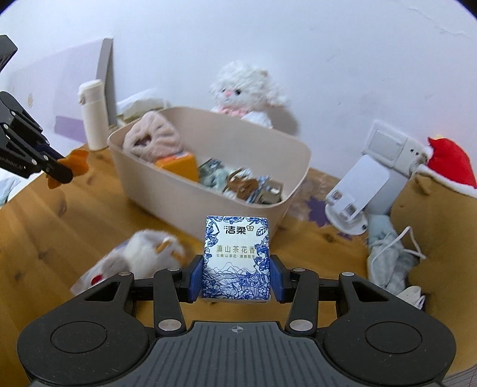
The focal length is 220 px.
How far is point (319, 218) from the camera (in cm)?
39.2
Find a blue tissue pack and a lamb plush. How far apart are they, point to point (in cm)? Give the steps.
Blue tissue pack: at (235, 273), depth ≈ 11.9 cm
Lamb plush: at (244, 90), depth ≈ 37.1 cm
Offset across the image ≈ 25.1 cm
Depth offset = 37.1 - 11.9 = 25.2 cm
Straight-line distance = sqrt(offset across the image^2 + depth offset^2) = sqrt(25.1^2 + 25.2^2) = 35.6 cm
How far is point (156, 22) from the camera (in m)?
0.393
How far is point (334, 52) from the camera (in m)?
0.338
